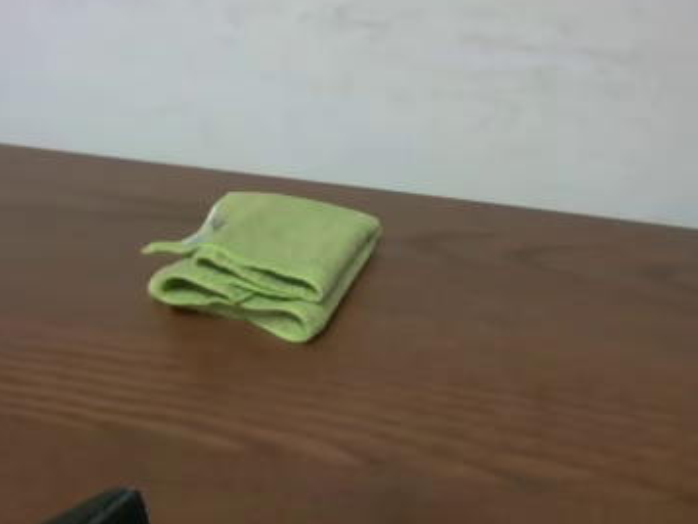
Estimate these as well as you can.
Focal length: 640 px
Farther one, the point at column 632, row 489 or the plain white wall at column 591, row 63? The plain white wall at column 591, row 63
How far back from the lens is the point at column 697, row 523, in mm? Roughly 286mm
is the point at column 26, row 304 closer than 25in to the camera Yes
